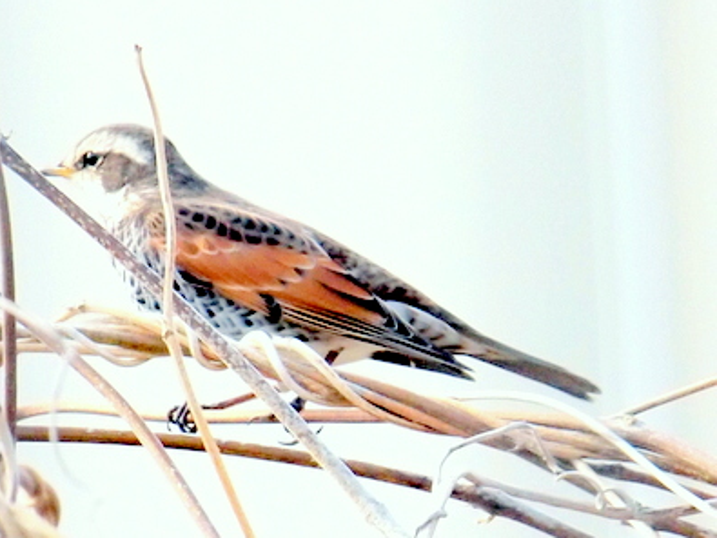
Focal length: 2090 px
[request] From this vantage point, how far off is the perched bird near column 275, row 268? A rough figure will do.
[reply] about 78 cm
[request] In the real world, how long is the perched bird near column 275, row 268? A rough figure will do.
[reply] about 22 cm
